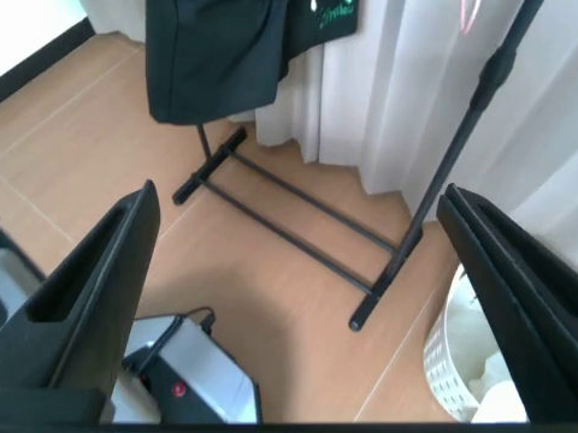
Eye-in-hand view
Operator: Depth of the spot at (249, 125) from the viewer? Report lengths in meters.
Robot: ~1.60 meters
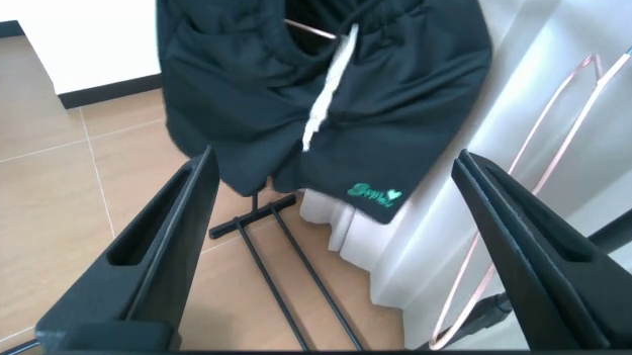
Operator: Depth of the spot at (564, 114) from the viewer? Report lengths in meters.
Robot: ~0.54 meters
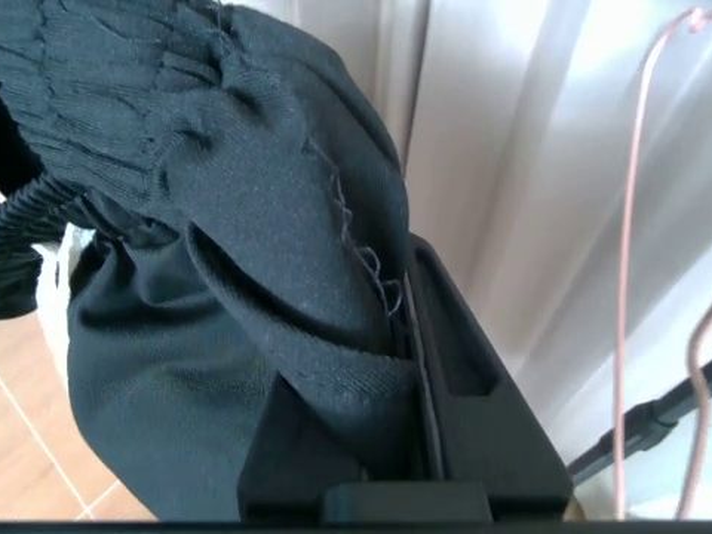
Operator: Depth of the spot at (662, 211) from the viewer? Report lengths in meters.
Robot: ~0.59 meters
